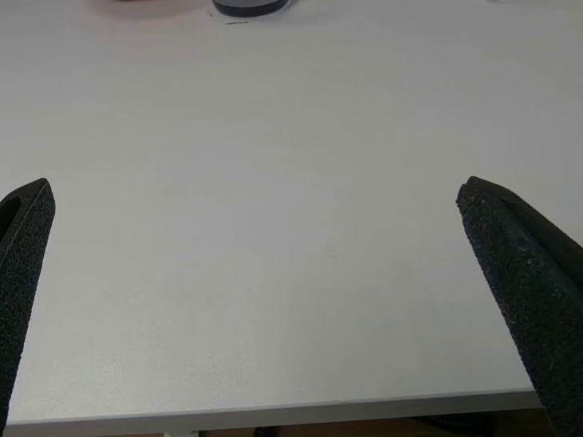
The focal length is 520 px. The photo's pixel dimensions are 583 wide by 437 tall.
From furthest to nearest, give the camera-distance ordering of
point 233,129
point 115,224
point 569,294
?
1. point 233,129
2. point 115,224
3. point 569,294

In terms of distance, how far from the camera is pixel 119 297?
252mm

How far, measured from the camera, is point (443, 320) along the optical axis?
9.65 inches

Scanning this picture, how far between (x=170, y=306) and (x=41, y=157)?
159 mm

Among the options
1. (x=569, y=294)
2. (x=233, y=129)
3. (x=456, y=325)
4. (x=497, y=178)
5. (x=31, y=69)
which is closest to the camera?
(x=569, y=294)

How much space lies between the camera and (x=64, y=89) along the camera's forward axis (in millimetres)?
383

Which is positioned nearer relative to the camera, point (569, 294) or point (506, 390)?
point (569, 294)

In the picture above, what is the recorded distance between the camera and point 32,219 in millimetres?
98

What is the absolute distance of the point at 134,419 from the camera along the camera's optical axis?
0.21 metres

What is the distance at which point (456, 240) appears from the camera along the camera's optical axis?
0.909ft

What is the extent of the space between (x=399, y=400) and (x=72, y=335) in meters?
0.15

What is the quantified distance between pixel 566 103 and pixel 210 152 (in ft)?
0.76

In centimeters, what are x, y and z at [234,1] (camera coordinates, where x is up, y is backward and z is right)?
(19.2, -44.9, -5.1)

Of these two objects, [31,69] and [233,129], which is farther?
[31,69]

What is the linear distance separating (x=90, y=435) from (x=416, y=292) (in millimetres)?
163

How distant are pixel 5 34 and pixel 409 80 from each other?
0.37 meters

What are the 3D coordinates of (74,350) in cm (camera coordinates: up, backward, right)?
(-6.2, -23.1, -10.2)

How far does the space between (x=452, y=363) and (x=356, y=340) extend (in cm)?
4.0

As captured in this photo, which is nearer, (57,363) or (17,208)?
(17,208)

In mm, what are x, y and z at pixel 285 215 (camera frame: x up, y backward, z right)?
(2, -289, -4)

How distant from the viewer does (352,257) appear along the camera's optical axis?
27.0 cm

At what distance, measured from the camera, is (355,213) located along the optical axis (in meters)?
0.29

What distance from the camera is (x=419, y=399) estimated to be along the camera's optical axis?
8.68 inches
